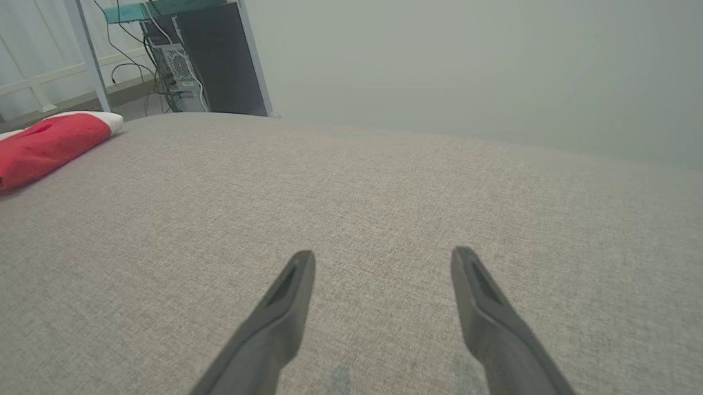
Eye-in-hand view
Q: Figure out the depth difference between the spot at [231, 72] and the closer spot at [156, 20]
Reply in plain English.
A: It's 24.7 centimeters deeper.
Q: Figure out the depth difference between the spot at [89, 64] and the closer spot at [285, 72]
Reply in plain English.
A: It's 50.2 centimeters deeper.
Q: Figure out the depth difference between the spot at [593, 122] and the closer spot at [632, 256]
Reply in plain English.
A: It's 33.3 centimeters deeper.
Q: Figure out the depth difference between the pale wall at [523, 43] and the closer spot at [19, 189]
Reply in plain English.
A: It's 15.3 centimeters deeper.
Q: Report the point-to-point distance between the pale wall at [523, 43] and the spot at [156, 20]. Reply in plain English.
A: Approximately 114.9 centimeters.
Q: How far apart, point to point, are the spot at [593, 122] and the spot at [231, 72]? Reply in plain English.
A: About 128.2 centimeters.
